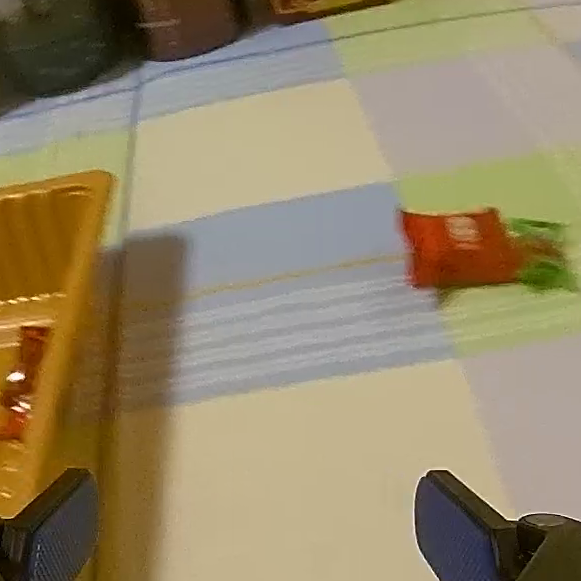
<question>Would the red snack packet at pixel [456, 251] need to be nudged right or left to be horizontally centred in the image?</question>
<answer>left</answer>
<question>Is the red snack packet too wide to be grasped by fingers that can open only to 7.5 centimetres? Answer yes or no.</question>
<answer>No</answer>
